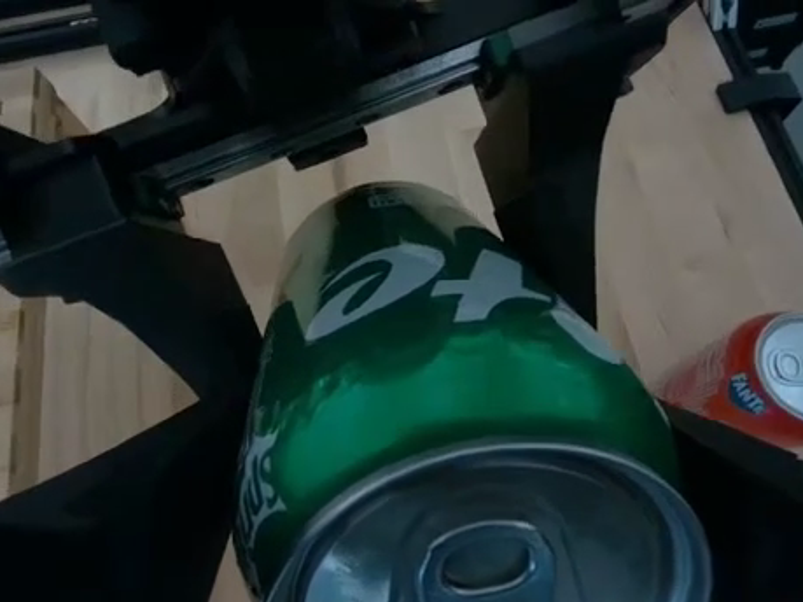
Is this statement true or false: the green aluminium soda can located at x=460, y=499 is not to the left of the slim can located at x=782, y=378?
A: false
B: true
A
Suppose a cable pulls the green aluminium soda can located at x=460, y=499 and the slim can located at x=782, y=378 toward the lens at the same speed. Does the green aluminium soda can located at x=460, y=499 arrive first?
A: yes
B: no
A
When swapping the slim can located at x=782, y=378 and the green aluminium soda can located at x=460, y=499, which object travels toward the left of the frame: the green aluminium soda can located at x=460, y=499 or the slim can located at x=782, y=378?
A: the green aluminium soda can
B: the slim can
B
